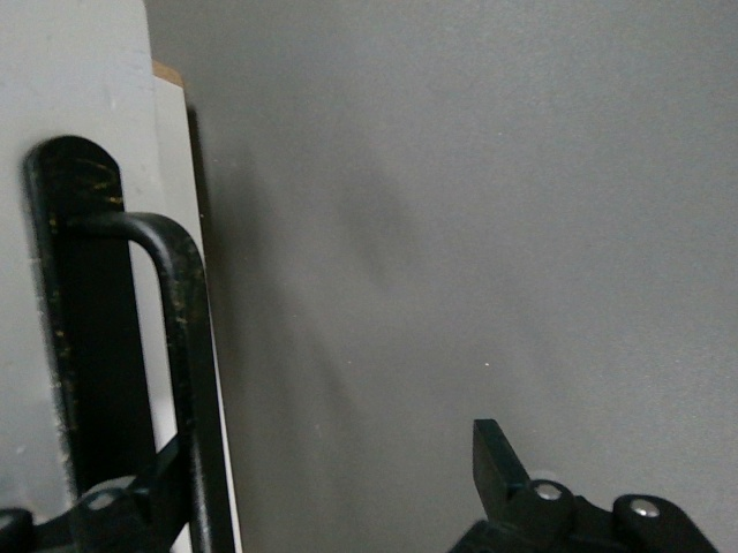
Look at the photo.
- Give me the depth of the black handle at (190, 369). I need it in cm. Just the number.
= 11.5
- Give me the depth of the surface at (679, 433). I need it in cm. Just the number.
= 24.3
- Give me the depth of the surface at (570, 173). I need it in cm. Just the number.
= 23.6
- Give me the depth of the surface at (637, 273). I need it in cm. Just the number.
= 23.6
- Give me the depth of the surface at (142, 255). I need it in cm. Just the number.
= 15.0
